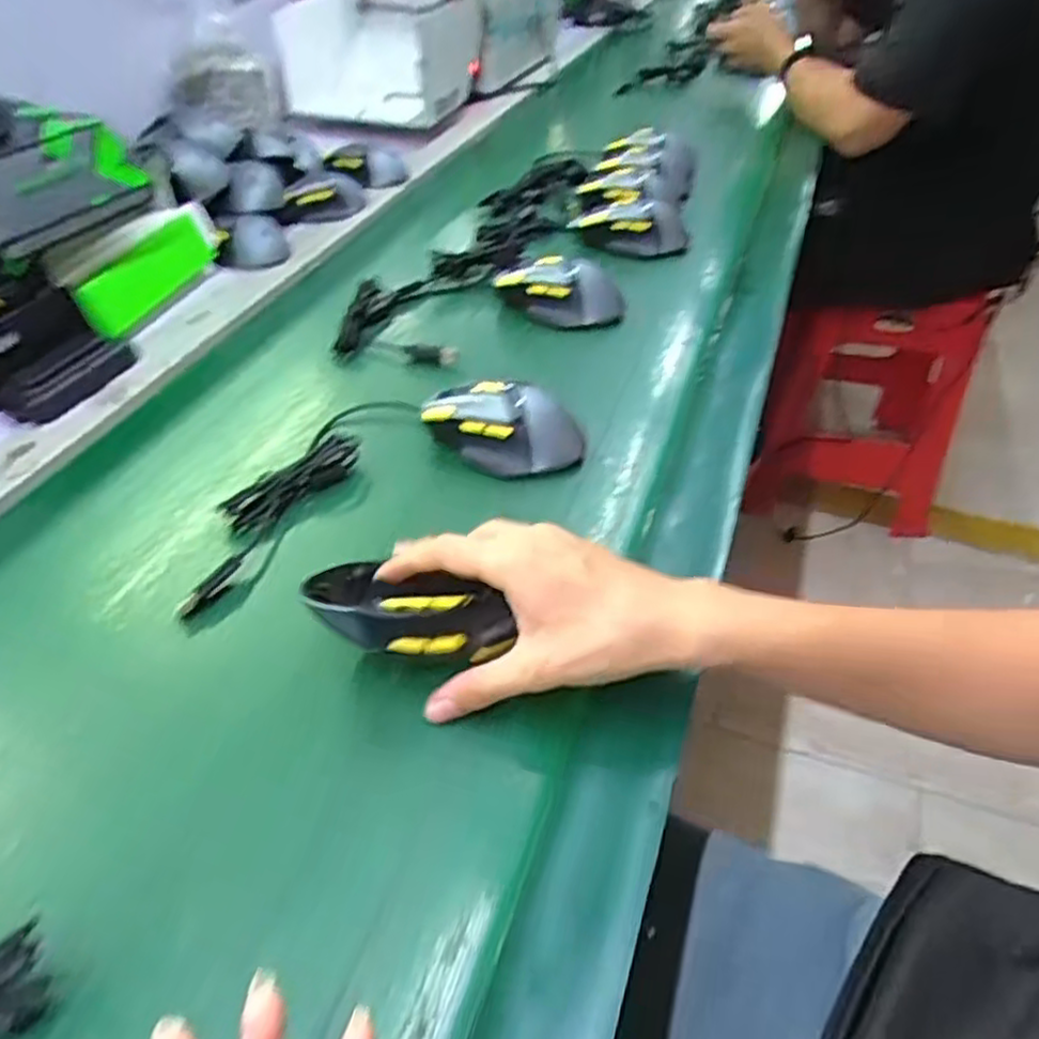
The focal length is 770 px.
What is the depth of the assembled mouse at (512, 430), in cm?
54.6
